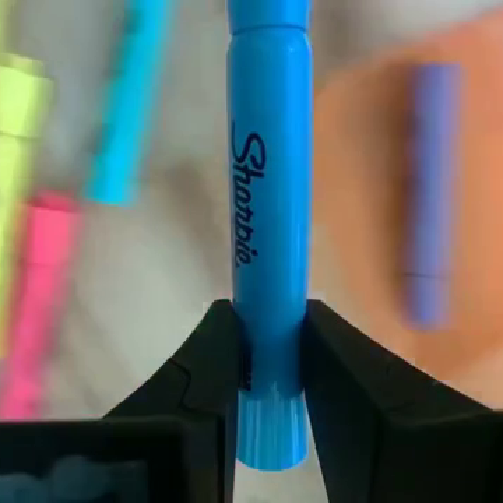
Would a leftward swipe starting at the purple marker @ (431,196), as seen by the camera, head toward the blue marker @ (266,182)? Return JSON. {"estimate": "yes"}
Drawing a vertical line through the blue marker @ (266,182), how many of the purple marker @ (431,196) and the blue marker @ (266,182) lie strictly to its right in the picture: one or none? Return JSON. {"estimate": "one"}
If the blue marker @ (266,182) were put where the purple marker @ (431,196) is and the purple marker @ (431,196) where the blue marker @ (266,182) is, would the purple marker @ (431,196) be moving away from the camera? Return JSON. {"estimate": "no"}
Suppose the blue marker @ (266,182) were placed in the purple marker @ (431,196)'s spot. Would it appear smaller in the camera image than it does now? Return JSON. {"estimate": "yes"}
